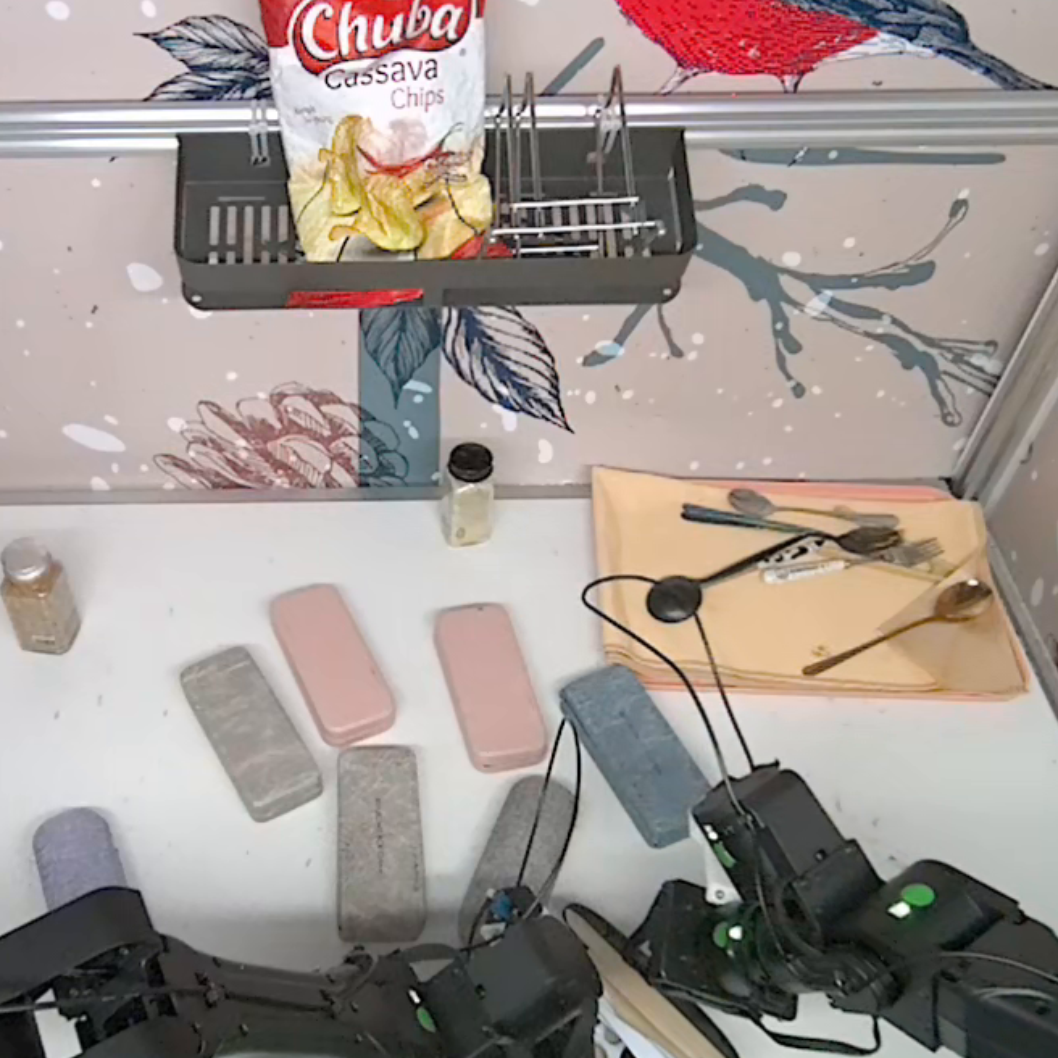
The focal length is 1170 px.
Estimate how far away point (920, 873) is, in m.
0.61
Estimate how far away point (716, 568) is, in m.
1.15
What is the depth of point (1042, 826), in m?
0.99
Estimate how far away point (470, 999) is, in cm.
68.3
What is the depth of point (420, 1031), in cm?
65.0
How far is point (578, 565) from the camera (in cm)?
116.8
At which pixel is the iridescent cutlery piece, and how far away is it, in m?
(689, 507), 1.216 m
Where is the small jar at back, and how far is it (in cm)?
(473, 505), 114.8 cm
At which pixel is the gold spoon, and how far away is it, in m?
(966, 595), 1.115 m
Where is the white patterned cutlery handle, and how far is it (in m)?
(803, 560), 1.164 m
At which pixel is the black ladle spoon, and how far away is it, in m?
(674, 597), 1.134 m
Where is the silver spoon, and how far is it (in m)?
(749, 497), 1.214 m
